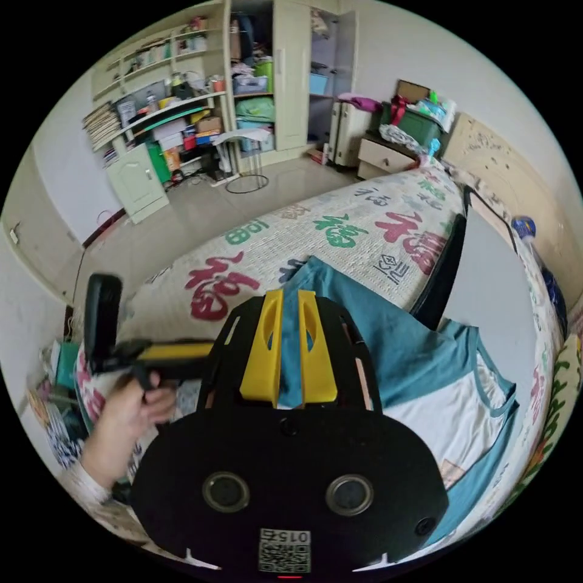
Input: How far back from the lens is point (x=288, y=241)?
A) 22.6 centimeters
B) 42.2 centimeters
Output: B
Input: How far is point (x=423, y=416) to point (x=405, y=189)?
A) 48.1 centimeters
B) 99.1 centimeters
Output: B
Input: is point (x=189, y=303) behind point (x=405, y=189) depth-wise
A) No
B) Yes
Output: A
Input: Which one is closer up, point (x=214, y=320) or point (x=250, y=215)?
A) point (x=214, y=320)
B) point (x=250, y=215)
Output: A
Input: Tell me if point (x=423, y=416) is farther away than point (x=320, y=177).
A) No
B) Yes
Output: A
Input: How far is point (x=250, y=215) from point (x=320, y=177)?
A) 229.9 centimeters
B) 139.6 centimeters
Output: B
